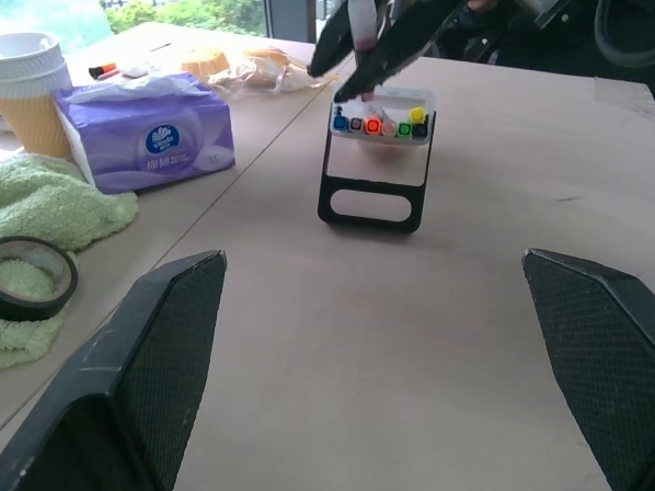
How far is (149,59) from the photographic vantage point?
1.744ft

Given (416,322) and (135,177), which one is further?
(135,177)

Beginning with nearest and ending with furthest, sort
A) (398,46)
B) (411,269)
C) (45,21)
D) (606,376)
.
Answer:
1. (606,376)
2. (398,46)
3. (411,269)
4. (45,21)

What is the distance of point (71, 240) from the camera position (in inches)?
11.39

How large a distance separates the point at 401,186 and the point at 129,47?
0.495m

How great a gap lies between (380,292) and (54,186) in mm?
229

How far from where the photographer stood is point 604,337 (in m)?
0.071

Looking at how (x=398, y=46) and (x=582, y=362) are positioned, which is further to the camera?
(x=398, y=46)

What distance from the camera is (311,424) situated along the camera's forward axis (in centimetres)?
21.2

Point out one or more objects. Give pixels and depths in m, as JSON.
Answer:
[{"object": "purple tissue pack", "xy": [150, 130], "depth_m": 0.324}]

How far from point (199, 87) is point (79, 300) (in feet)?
0.644

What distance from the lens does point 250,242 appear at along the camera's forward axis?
31.5 cm

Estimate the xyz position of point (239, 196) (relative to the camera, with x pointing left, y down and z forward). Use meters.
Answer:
(0.072, -0.040, 0.356)

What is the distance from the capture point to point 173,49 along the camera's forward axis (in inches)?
23.31

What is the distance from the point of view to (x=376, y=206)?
0.328m

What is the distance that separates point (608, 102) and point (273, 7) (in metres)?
0.691

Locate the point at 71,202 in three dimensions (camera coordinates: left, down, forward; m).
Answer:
(0.172, -0.029, 0.291)

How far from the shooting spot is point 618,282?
0.072 metres
